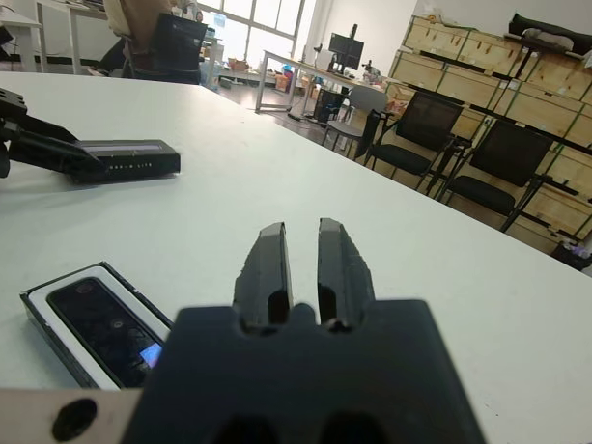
Q: How far into the scene is the seated person at (133,13), counting from the camera, in m? Use a full sentence.
A: In camera coordinates, the seated person at (133,13) has a depth of 1.85 metres.
Q: For my depth test, please say which of the spot at (536,222) and the spot at (378,17) is the farther object. Use a full sentence.
A: Given the spot at (536,222) and the spot at (378,17), the farther one from the lens is the spot at (378,17).
Q: Depth to the spot at (534,34), please. Measure in m. Use a full sentence.
A: Relative to the camera, the spot at (534,34) sits at a depth of 2.29 metres.
Q: Hey, which is nearer the camera, the spot at (130,66) or the spot at (467,281)? Use a full sentence.
A: Of the spot at (130,66) and the spot at (467,281), nearest the camera position is the spot at (467,281).
Q: Could you estimate how far the spot at (522,15) is from the camera, in m? Use a full sentence.
A: Seen from the camera, the spot at (522,15) lies at a depth of 2.42 metres.
Q: Tell me the distance between the camera and the spot at (584,66). Measure in m. Use a full sentence.
A: The camera is separated from the spot at (584,66) by 2.16 metres.
